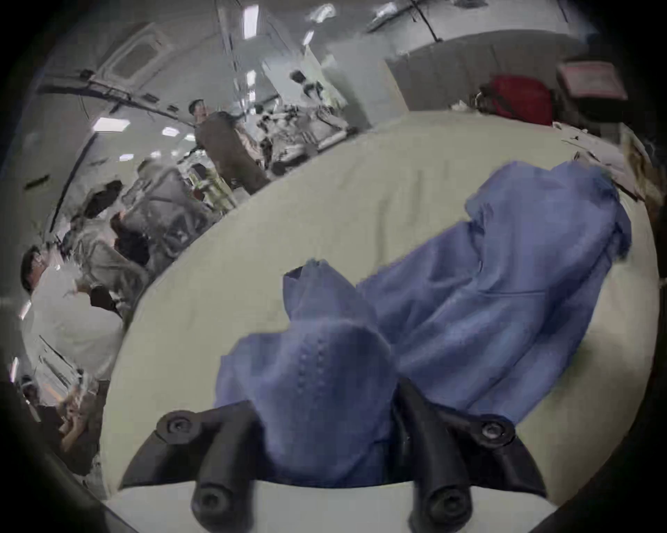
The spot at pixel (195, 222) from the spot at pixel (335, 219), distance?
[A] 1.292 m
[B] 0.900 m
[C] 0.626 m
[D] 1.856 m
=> [A]
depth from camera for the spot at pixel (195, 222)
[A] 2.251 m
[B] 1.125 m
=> [B]
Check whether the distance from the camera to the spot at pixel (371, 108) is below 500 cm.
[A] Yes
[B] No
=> [A]
